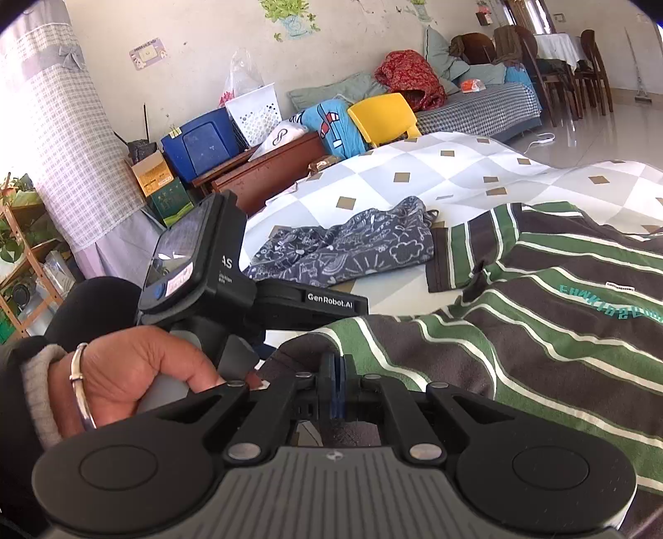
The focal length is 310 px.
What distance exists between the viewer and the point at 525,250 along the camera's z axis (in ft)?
1.117

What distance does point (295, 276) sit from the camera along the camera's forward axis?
0.484 meters

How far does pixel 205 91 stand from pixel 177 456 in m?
1.688

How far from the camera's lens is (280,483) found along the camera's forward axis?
0.047 metres

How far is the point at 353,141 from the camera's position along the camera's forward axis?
98.6cm

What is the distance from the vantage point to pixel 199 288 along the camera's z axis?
16.6cm

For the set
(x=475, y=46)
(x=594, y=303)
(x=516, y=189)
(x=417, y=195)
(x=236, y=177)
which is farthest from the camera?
(x=475, y=46)

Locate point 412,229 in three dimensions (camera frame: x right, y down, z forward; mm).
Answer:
(112, -82, 419)

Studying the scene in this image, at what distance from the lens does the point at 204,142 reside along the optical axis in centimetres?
99.3

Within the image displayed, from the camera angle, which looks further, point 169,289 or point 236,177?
point 236,177

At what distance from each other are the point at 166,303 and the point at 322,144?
1.036 m

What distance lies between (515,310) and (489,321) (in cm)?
3.0

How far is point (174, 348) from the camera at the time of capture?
0.508 ft

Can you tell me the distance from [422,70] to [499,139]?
585 mm

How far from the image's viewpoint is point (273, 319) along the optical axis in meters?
0.220

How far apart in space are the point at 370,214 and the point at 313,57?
149.7cm

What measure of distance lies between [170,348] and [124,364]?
0.029 metres

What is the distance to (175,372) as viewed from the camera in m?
0.154

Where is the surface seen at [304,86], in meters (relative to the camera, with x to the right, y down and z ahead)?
(-0.164, -1.145, 1.486)

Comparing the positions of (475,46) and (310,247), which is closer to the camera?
(310,247)

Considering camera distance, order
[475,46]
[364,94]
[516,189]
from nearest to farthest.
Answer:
[516,189] → [364,94] → [475,46]

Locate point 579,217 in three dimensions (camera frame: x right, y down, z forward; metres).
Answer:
(0.347, -0.099, 0.324)
